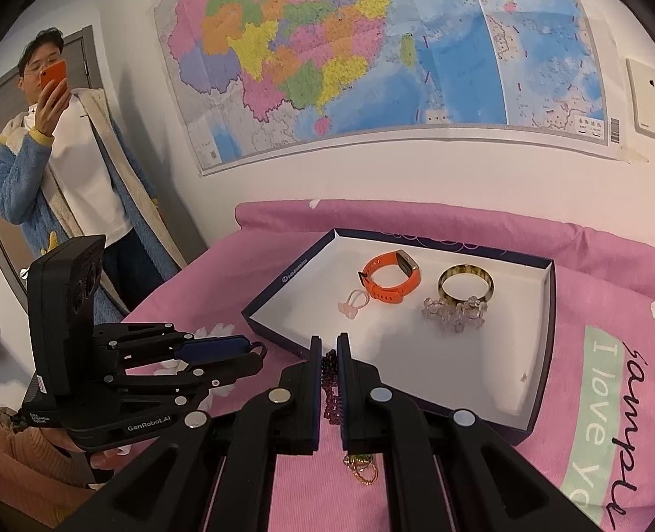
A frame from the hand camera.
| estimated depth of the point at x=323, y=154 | 43 cm |
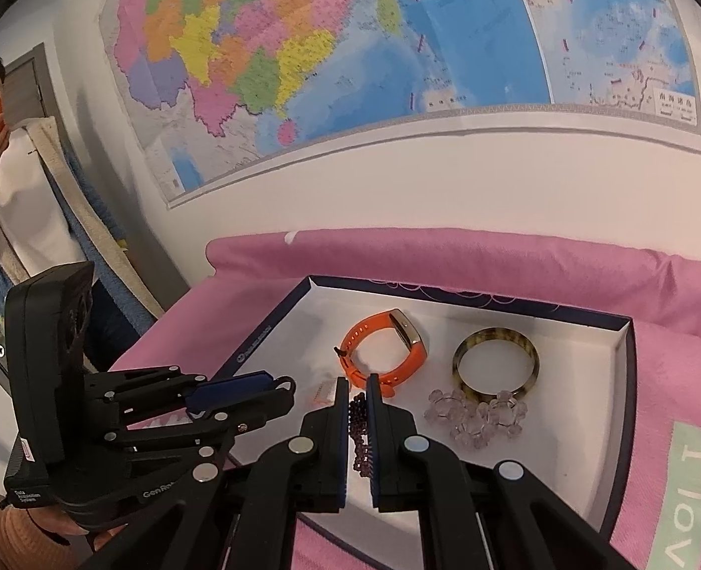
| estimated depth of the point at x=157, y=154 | 53 cm |
